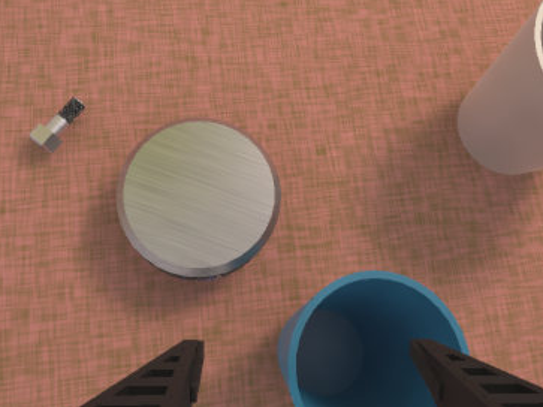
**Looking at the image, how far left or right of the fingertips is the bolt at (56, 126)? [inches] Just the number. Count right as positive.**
-4.9

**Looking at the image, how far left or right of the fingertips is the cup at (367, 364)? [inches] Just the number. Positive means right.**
1.8

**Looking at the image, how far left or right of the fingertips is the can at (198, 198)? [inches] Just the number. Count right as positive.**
-1.7

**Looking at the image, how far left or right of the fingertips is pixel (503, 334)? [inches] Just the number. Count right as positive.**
5.1

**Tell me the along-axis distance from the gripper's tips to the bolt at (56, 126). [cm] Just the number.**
14.6

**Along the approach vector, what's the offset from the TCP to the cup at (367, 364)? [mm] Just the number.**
108

